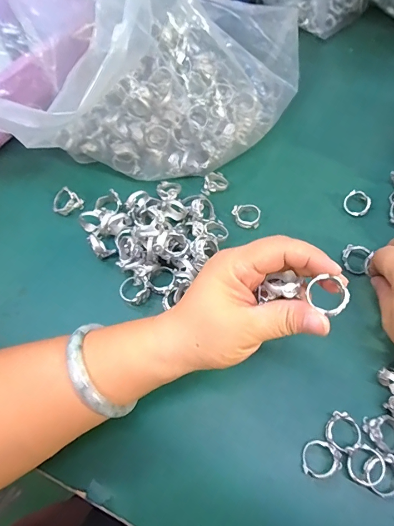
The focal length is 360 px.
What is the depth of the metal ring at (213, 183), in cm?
37.7
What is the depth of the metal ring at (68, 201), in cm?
36.6
